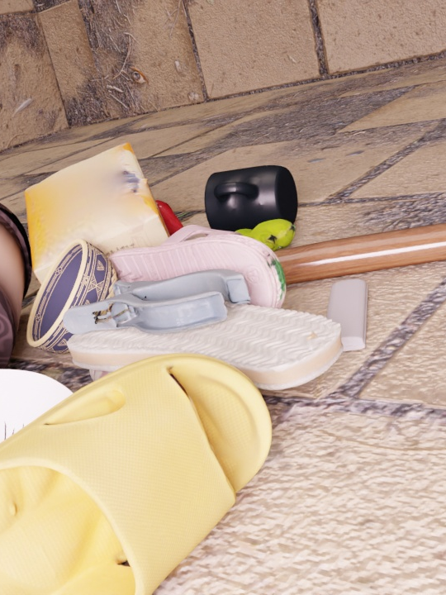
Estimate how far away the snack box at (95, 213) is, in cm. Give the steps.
Edges: (27, 233), (150, 191)
True size: about 14.8 cm
Size in the image = sqrt((150 - 27)^2 + (233 - 191)^2) = 130 px
Focal length: about 760 px
Distance = focal length * true size / size in the image = 760 * 14.8 / 130 = 86.5 cm
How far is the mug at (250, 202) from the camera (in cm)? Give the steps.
Edges: (204, 204), (296, 190)
True size: about 11.5 cm
Size in the image = sqrt((296 - 204)^2 + (204 - 190)^2) = 93 px
Distance = focal length * true size / size in the image = 760 * 11.5 / 93 = 94.0 cm
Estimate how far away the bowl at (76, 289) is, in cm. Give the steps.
Edges: (105, 254), (29, 345)
True size: about 11.5 cm
Size in the image = sqrt((105 - 29)^2 + (345 - 254)^2) = 119 px
Distance = focal length * true size / size in the image = 760 * 11.5 / 119 = 73.4 cm
